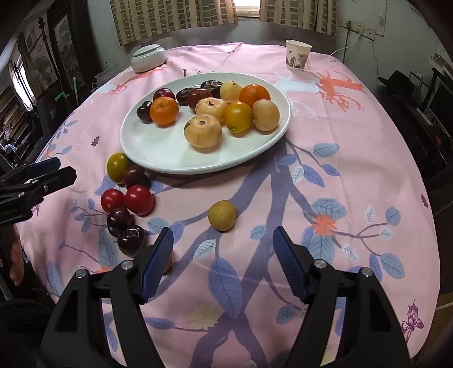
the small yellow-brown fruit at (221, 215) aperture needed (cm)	2.6
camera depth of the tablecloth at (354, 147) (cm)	19.5
